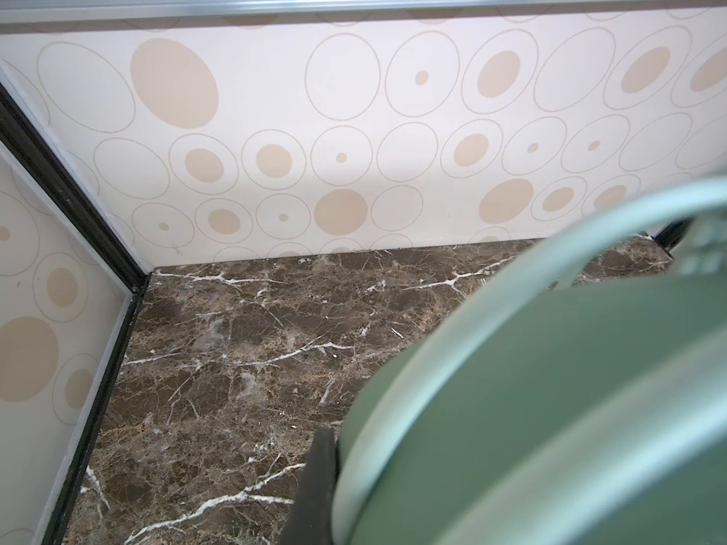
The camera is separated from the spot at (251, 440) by forty-three centimetres.
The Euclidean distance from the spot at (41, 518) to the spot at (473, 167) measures eighty-three centimetres.
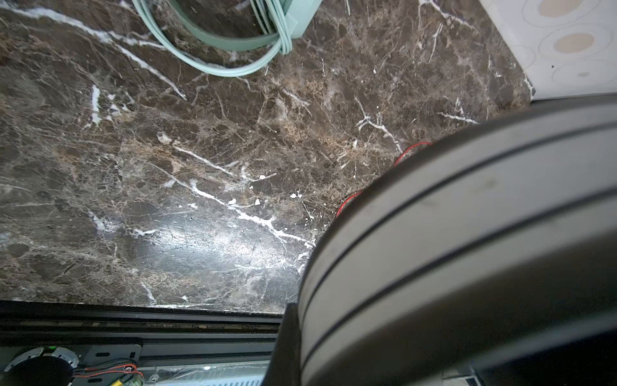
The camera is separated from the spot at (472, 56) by forty-eight centimetres.
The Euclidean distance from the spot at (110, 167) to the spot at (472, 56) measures sixty-nine centimetres.
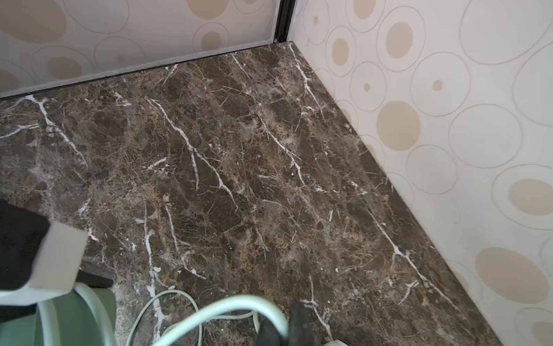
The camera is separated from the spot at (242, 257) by forty-two centimetres.
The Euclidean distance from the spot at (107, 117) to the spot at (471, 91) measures sixty-seven centimetres.
